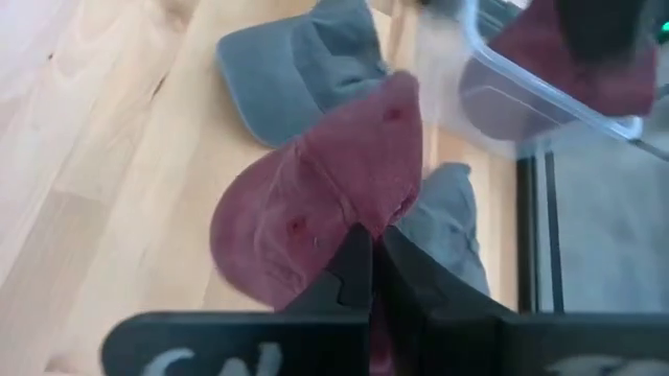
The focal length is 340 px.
| which nearer the spot at pixel <351, 142> or the spot at pixel <563, 106> | the spot at pixel <351, 142> |
| lens-to-spot at pixel <621, 166> distance | 226 centimetres |
| range to the spot at pixel <74, 358> | 25 centimetres |
| distance camera to the spot at pixel <575, 285> | 180 centimetres |
| camera depth of the spot at pixel <21, 305> | 25 centimetres |
| the spot at pixel <102, 22> observed depth | 32 centimetres |
